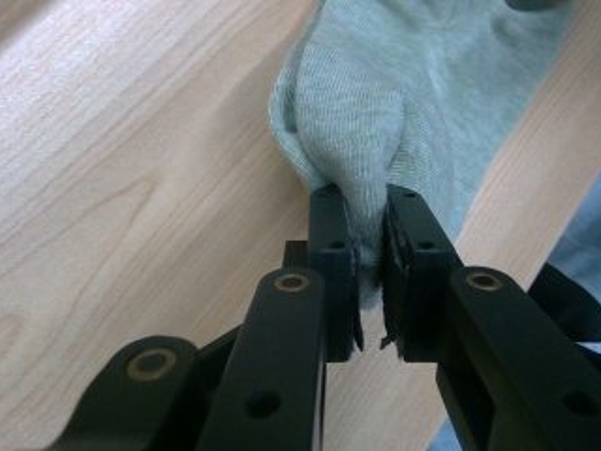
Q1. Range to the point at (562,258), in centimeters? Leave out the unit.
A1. 23.6

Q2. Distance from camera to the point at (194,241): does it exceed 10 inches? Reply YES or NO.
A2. NO.

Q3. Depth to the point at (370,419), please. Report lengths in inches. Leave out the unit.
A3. 5.3

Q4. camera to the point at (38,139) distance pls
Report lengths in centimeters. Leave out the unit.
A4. 11.2

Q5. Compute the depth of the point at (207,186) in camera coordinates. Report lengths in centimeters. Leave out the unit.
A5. 12.2

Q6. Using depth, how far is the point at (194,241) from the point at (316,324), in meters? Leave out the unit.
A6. 0.068

